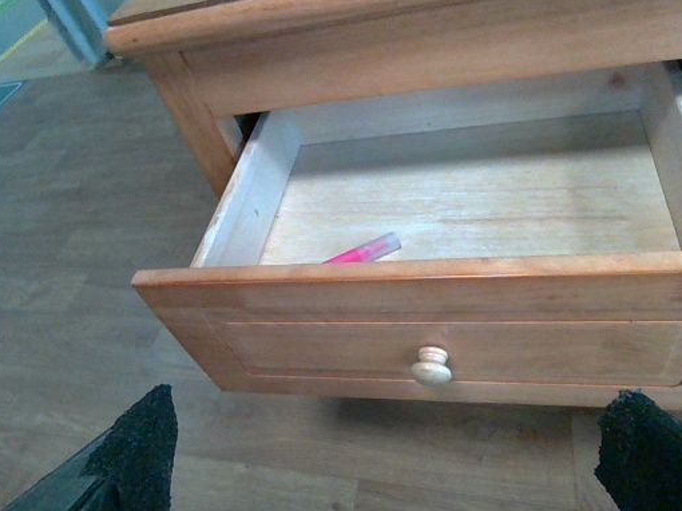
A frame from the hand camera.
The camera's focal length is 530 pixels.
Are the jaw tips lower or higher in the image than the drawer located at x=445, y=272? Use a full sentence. The jaw tips are lower in the image.
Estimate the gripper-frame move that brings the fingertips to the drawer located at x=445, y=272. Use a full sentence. It's 0.045 m to the right, 0.060 m down and 0.161 m forward in the gripper's frame.
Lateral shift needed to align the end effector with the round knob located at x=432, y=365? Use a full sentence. The lateral offset of the round knob located at x=432, y=365 from the gripper fingertips is 0.046 m to the right.
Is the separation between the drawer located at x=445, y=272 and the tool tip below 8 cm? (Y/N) N
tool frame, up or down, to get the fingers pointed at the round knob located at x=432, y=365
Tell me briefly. Move the gripper down.
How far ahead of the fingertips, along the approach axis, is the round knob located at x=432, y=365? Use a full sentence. Projected onto the approach axis, the distance from the fingertips to the round knob located at x=432, y=365 comes to 0.170 m.
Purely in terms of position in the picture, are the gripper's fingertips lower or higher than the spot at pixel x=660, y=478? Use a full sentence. The gripper's fingertips are higher in the picture.
